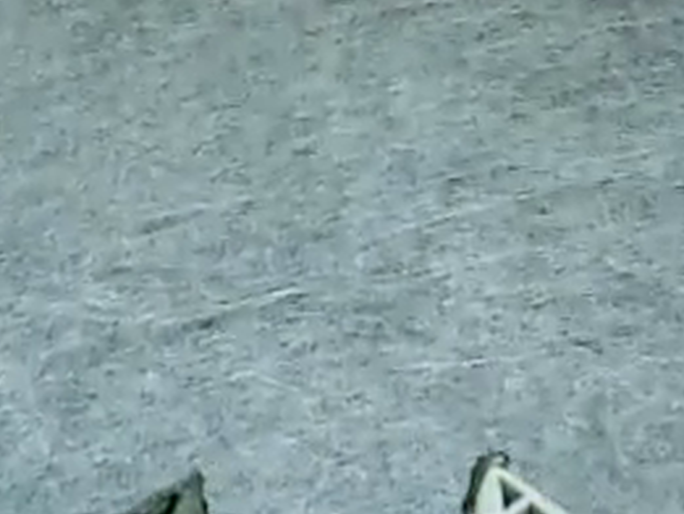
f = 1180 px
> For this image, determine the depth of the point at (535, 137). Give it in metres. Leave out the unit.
0.254
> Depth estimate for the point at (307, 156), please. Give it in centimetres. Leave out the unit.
25.6
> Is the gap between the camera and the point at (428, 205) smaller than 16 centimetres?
no
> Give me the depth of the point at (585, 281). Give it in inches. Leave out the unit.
9.1
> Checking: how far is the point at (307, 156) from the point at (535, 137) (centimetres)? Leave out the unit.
4.8
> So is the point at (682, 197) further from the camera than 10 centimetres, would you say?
yes
